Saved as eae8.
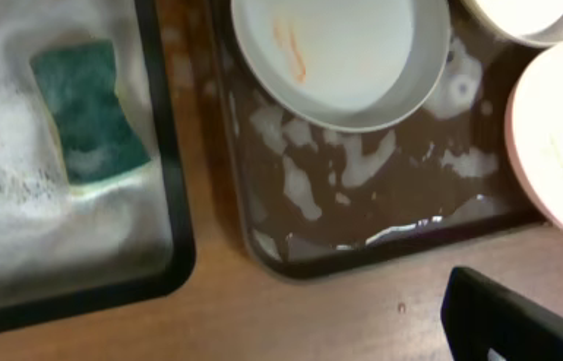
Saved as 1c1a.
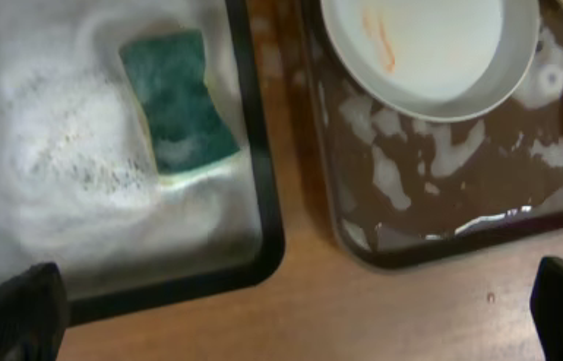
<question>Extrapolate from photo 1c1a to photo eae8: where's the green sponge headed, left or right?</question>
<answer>left</answer>
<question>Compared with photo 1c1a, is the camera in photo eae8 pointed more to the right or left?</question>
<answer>right</answer>
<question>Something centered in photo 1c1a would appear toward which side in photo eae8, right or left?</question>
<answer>left</answer>
